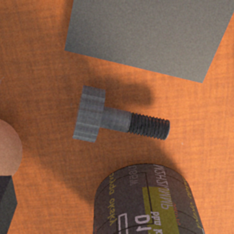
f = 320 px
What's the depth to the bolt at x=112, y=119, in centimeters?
16.7 centimeters.

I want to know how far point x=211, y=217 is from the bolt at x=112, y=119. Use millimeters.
121 millimeters.

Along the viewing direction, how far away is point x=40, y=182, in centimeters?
21.3 centimeters.

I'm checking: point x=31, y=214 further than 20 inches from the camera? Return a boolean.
False

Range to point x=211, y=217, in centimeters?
23.5 centimeters.

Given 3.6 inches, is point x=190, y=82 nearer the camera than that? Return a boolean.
False

